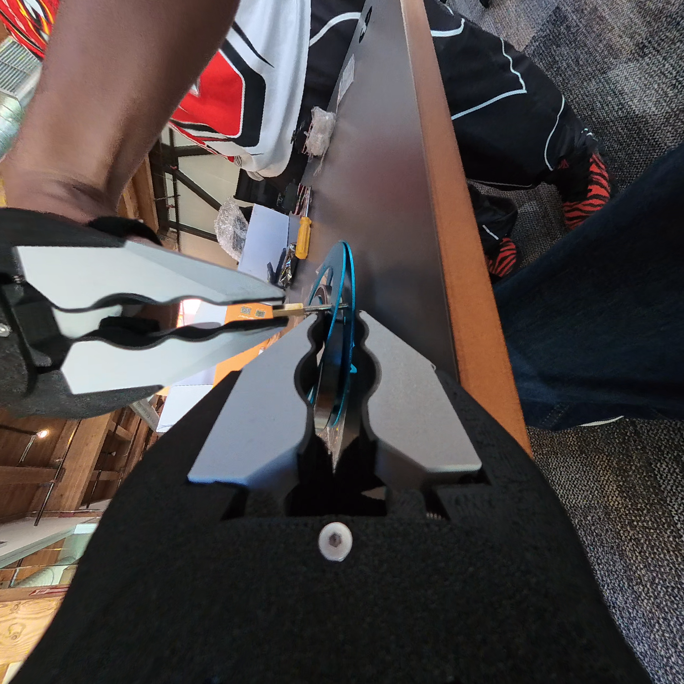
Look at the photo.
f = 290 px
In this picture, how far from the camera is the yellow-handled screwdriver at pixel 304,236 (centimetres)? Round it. ~41 cm
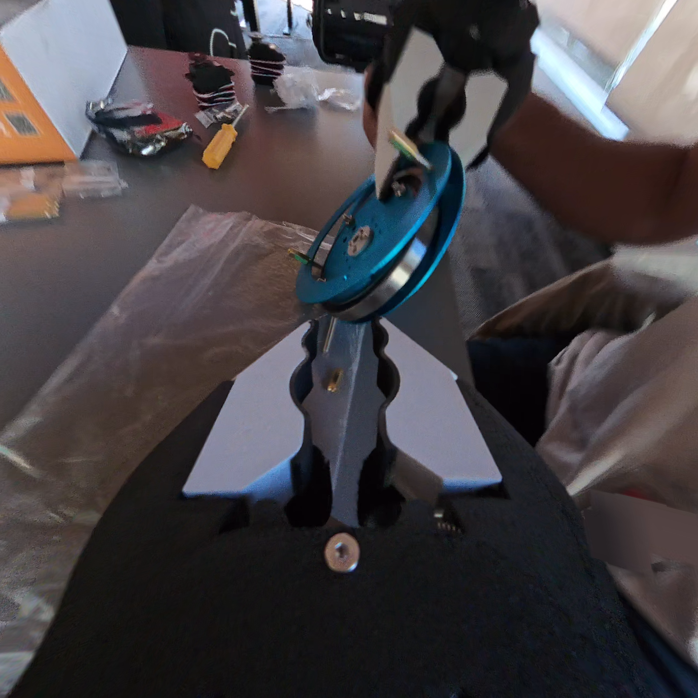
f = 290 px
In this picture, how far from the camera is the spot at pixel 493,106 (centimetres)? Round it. ~18 cm
